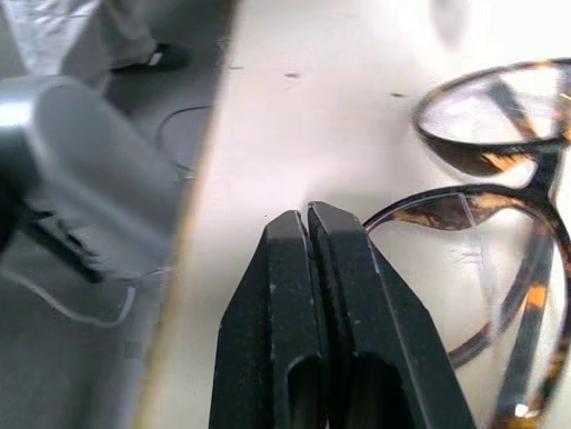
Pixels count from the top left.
(1) If I'm looking through this camera, how far away is point x=116, y=48? (in cm)
Solution: The camera is 94.3cm from point x=116, y=48.
(2) If I'm looking through this camera, how far away is point x=467, y=168? (in cm)
Solution: The camera is 12.7cm from point x=467, y=168.
(3) If I'm looking through this camera, how far away is point x=180, y=288? (in cm)
Solution: The camera is 9.7cm from point x=180, y=288.
